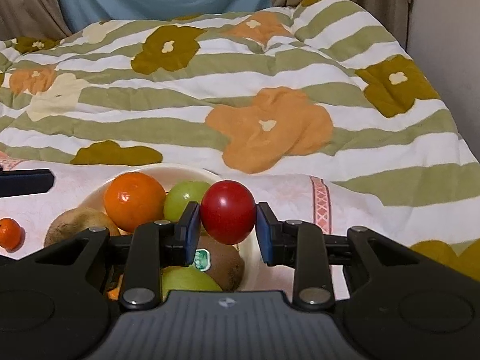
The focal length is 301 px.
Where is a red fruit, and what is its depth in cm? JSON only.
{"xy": [228, 212], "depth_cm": 13.2}
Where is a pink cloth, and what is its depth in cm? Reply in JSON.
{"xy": [281, 190], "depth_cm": 30.8}
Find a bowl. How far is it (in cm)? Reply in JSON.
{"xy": [93, 199], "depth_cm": 29.2}
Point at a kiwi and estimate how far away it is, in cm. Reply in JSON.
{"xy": [223, 264], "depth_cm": 21.3}
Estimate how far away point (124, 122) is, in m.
0.741
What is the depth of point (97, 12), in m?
1.447
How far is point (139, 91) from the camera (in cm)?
81.4
